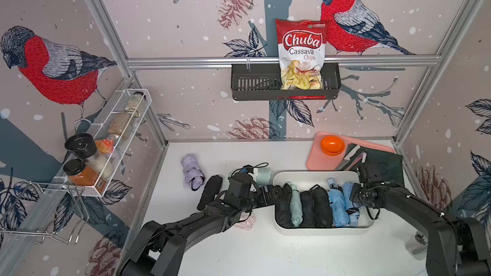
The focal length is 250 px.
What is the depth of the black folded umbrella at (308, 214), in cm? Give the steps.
Endpoints: (308, 201), (308, 227)
Physical span ≈ 9.6 cm
Apparent span = 227 - 201 = 26 px
Depth = focal length · physical span / apparent span = 250 · 9.6 / 26 = 92.3 cm
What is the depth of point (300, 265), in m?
0.854
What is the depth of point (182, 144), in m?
1.241
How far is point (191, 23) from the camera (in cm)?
86.8
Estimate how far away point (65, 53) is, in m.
0.702
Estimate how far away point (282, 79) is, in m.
0.899
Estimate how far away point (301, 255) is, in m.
0.870
